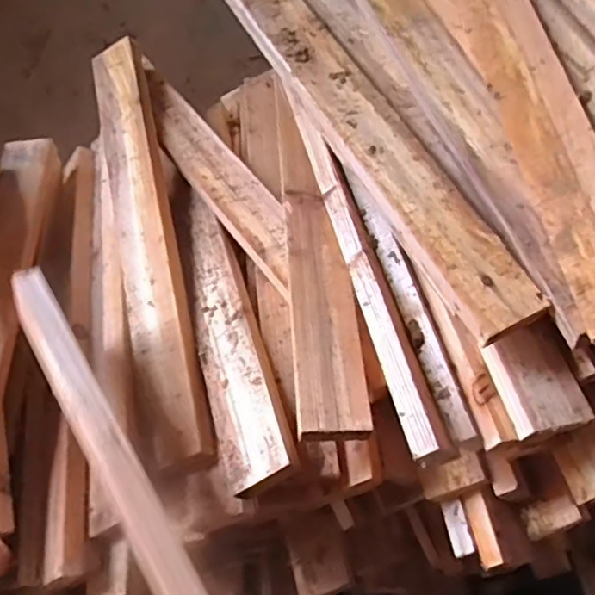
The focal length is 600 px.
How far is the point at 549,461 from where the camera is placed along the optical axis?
47.4 cm

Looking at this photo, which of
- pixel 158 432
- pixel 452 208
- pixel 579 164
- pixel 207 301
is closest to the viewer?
pixel 579 164

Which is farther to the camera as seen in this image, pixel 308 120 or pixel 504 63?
pixel 308 120

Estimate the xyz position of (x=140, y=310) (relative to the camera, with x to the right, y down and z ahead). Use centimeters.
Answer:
(-13.8, 1.2, 54.1)

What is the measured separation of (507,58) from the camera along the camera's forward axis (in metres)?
0.46

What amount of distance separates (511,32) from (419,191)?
0.479 feet

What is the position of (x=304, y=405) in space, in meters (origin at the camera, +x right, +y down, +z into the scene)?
(0.006, 0.078, 0.426)

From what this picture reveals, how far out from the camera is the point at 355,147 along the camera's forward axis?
18.77 inches

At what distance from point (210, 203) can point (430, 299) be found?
9.69 inches

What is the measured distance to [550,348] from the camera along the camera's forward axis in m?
0.43

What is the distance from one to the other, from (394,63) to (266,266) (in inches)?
8.58

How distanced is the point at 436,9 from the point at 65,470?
0.53 m

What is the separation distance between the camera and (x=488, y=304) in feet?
1.30

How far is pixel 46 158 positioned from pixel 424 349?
0.50 meters

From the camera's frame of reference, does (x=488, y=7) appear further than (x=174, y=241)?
No

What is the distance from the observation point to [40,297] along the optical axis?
0.46 metres

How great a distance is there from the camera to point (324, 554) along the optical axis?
0.54 meters

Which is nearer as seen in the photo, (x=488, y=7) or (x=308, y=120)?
(x=488, y=7)

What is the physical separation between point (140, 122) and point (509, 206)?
15.16 inches

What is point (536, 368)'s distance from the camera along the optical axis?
41.5 centimetres

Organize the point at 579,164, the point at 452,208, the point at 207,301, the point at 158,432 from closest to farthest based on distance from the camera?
the point at 579,164 → the point at 452,208 → the point at 158,432 → the point at 207,301

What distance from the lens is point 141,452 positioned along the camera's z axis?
48.2 centimetres

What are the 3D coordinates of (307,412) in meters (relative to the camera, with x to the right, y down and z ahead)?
(0.008, 0.082, 0.423)
